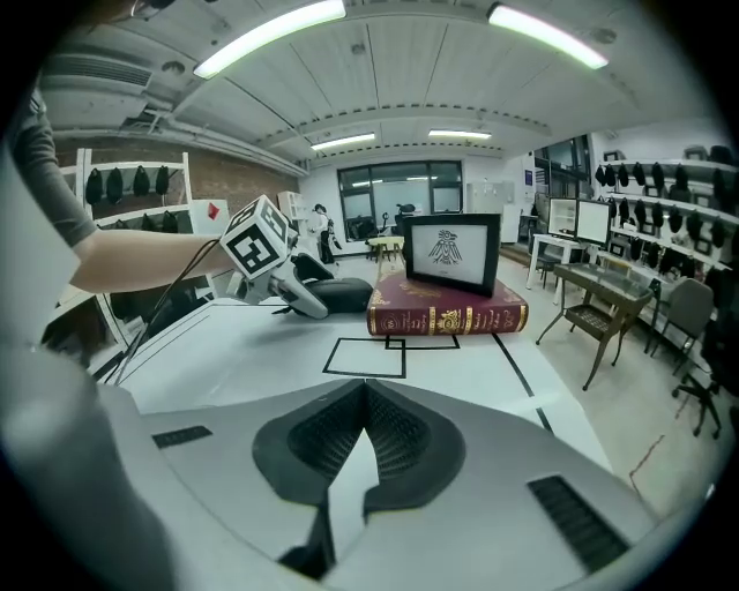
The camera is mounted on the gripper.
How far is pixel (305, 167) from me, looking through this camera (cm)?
The camera is separated from pixel (305, 167) by 409.4 cm.
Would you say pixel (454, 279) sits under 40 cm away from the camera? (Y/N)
Y
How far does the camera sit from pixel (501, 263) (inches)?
Looking through the camera, pixel (501, 263) is about 123.2 in away.
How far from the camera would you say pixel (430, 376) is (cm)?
The camera is separated from pixel (430, 376) by 17.1 cm.
